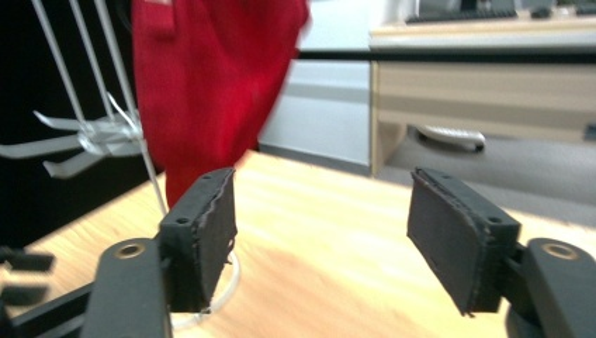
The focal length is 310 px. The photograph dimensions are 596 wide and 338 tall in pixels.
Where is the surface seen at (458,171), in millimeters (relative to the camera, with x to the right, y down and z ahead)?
(824, 12, 1553)

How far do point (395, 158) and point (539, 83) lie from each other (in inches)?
30.16

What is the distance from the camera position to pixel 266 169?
2.080 feet

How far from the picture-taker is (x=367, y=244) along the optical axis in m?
0.417

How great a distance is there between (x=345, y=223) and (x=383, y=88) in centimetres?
110.2

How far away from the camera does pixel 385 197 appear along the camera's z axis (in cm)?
50.5

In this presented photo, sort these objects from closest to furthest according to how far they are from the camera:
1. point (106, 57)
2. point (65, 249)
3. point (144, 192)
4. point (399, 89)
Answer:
point (65, 249)
point (144, 192)
point (106, 57)
point (399, 89)

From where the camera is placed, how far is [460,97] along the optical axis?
4.080 feet

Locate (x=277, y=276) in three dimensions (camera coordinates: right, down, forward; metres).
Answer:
(-0.025, 0.136, 0.385)

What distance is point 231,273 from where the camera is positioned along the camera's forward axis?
39.5 centimetres

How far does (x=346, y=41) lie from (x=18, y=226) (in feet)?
4.703

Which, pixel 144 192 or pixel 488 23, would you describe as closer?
pixel 144 192

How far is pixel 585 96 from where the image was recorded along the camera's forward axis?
1.018m

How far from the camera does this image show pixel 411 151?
179.5 centimetres

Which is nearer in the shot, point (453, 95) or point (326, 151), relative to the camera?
point (453, 95)

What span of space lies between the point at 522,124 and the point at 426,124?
1.158 feet

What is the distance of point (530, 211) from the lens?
4.068 ft
